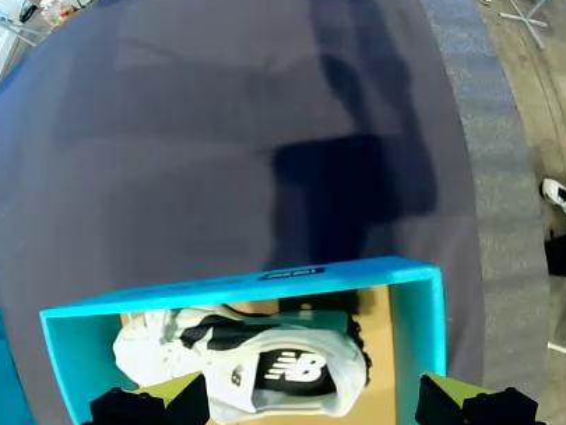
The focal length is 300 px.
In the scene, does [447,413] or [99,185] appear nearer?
[447,413]

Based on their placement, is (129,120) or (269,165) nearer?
(269,165)

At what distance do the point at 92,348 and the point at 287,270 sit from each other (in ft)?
0.87

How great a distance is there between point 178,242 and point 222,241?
6.0 cm

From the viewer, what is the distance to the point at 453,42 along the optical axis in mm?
332

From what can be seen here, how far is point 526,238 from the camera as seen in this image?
29.1 centimetres

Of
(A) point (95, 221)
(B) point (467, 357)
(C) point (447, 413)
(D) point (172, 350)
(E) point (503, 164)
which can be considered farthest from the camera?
(A) point (95, 221)

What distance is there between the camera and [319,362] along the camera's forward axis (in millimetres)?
260

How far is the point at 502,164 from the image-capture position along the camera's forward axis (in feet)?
1.00

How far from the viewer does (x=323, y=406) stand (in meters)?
0.21

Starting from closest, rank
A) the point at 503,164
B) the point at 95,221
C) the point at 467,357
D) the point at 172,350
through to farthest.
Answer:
the point at 172,350, the point at 467,357, the point at 503,164, the point at 95,221

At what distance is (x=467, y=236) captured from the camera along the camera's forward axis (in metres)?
0.30

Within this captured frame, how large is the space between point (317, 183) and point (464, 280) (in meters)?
0.21

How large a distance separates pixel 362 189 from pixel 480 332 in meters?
0.23

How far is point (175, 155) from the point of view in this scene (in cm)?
36.1

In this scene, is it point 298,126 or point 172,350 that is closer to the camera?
point 172,350

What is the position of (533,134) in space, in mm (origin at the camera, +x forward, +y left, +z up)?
(989, -1137, 437)

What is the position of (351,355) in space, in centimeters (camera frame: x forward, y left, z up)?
(21.8, -5.6, -11.7)

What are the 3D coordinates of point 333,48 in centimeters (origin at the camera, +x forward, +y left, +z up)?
(35.1, -6.0, 22.4)

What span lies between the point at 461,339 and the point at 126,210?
0.47 meters

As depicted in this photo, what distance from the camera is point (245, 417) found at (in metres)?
0.21

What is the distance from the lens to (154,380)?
257mm

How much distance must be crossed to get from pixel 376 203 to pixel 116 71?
456 millimetres
